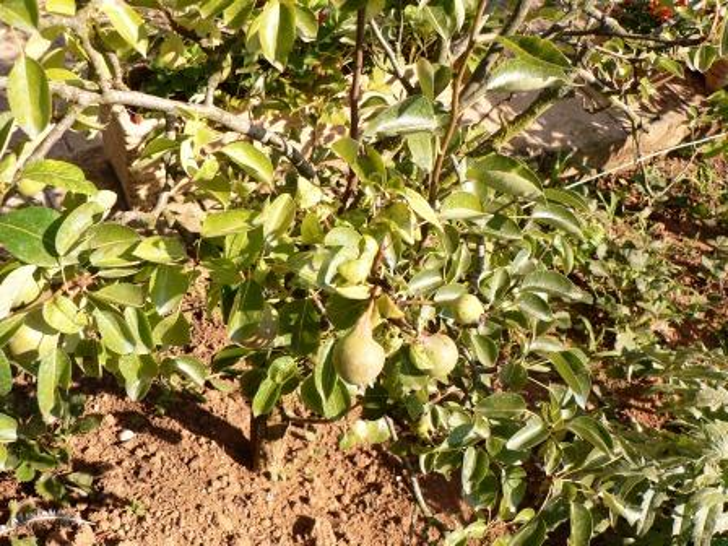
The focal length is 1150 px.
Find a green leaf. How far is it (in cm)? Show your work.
Location: (30, 96)
Endpoints: (23, 56), (34, 137)
Size in pixels = sqrt((34 - 23)**2 + (137 - 56)**2) = 82 px
True size ~ 7.0 cm
Distance from the camera = focal length * true size / size in pixels = 1150 * 7.0 / 82 = 98.2 cm
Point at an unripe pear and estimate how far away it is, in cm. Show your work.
Location: (359, 355)
Endpoints: (356, 384), (371, 306)
Size in pixels = sqrt((371 - 356)**2 + (384 - 306)**2) = 79 px
True size ~ 7.2 cm
Distance from the camera = focal length * true size / size in pixels = 1150 * 7.2 / 79 = 104.8 cm
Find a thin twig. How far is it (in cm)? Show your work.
Location: (355, 104)
Endpoints: (343, 210), (361, 8)
Size in pixels = sqrt((361 - 343)**2 + (210 - 8)**2) = 203 px
True size ~ 23.0 cm
Distance from the camera = focal length * true size / size in pixels = 1150 * 23.0 / 203 = 130.3 cm
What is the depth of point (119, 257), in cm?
113.4
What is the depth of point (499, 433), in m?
1.380
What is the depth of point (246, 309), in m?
1.181
